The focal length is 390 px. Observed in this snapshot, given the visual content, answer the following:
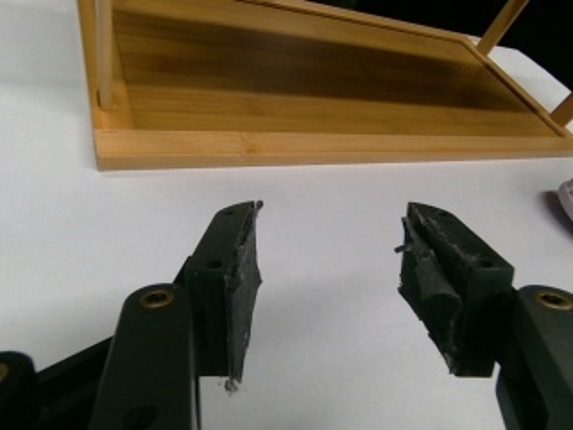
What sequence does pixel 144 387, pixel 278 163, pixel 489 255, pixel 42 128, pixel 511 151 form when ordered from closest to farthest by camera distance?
pixel 144 387, pixel 489 255, pixel 42 128, pixel 278 163, pixel 511 151

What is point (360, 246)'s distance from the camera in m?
0.22

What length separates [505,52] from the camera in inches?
22.04

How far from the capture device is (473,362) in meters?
0.08

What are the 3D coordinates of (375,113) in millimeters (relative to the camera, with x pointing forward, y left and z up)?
(307, -71, 81)

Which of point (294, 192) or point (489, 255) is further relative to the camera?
point (294, 192)

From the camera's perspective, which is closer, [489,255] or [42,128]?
[489,255]

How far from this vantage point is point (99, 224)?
6.86 inches

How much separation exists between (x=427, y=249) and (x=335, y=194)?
14.9cm

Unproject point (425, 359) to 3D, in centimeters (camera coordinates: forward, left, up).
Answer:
(18.3, -6.6, -6.9)

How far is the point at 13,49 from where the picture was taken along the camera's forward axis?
22.9cm

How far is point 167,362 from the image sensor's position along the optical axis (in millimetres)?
56

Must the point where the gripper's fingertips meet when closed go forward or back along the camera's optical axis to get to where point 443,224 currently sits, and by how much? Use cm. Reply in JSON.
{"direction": "back", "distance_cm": 2.1}

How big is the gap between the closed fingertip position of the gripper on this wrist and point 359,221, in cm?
12.1

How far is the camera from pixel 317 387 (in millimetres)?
158

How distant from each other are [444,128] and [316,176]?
157 mm

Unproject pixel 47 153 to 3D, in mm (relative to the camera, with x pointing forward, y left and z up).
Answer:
(190, 116, 30)

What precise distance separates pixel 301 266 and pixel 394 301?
2.05 inches

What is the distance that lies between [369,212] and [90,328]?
0.527ft

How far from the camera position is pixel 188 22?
0.30m

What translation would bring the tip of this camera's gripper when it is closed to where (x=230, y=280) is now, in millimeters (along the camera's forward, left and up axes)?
(-36, 25, -6)

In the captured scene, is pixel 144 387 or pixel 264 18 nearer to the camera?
pixel 144 387

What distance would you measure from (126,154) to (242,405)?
12.9 centimetres

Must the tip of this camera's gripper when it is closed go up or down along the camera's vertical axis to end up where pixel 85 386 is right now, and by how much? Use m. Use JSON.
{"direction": "down", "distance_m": 0.022}

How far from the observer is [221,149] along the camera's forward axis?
0.718 feet

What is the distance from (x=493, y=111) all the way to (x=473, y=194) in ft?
0.50

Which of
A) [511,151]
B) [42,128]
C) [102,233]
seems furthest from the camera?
[511,151]
